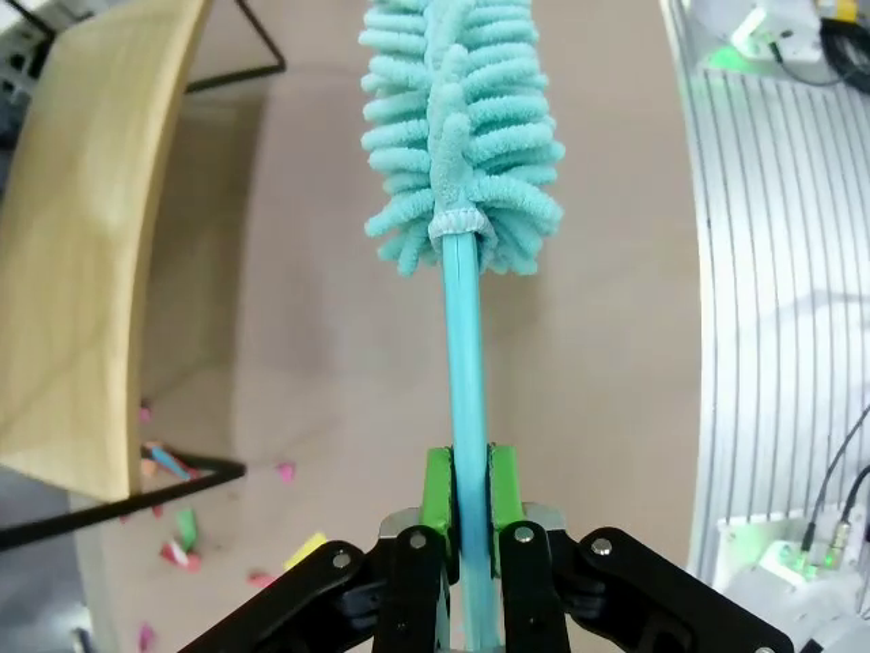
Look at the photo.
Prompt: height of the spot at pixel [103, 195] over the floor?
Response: 16.1 centimeters

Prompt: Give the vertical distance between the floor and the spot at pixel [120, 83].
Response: 16.1 centimeters

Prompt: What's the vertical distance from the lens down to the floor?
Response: 39.8 centimeters

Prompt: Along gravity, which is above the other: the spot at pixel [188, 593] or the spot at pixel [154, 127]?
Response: the spot at pixel [154, 127]

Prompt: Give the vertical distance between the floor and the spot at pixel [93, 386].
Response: 16.1 centimeters

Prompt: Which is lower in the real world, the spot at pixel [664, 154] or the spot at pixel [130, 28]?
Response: the spot at pixel [664, 154]

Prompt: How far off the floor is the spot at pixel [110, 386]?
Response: 16.1 centimeters

